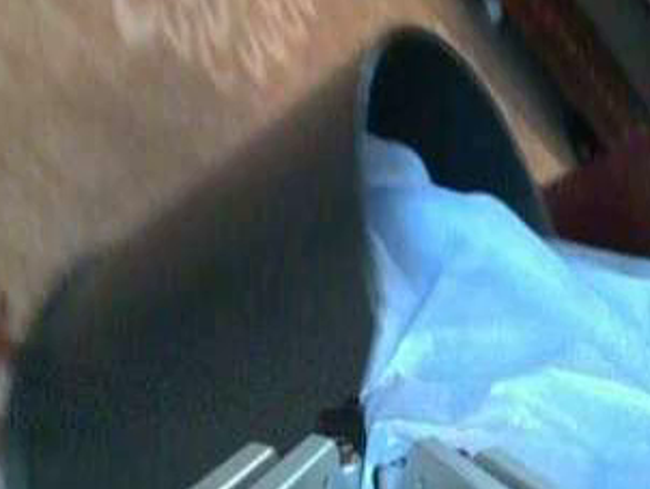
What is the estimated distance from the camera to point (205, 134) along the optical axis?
59.8cm

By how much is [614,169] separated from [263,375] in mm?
581

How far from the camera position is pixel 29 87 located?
475 millimetres

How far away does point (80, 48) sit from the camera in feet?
1.691

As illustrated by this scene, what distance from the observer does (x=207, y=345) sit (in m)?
0.310

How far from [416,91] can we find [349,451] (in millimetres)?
244

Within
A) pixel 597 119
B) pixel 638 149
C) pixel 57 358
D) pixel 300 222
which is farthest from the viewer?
pixel 597 119

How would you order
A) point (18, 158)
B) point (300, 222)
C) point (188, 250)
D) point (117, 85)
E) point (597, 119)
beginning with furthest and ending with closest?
point (597, 119)
point (117, 85)
point (18, 158)
point (188, 250)
point (300, 222)

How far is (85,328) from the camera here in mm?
380

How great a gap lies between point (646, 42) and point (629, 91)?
0.101 meters

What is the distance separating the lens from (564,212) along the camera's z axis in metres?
0.779

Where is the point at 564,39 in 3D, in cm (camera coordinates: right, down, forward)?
(39.2, -25.2, 112.9)

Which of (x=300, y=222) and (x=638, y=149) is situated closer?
(x=300, y=222)

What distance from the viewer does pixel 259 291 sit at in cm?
29.4

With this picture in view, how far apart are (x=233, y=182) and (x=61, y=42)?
0.243 metres

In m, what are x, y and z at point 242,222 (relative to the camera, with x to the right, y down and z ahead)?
(-0.037, -0.008, 0.311)

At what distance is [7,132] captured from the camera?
454 millimetres

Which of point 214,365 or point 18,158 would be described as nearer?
point 214,365

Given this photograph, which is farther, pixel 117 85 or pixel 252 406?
pixel 117 85

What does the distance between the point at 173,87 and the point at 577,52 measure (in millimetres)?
805

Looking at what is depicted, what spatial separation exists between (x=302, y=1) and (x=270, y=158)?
0.482m

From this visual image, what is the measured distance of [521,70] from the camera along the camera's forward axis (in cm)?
128.1

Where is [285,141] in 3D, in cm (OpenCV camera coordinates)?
(-1.8, -3.5, 31.5)
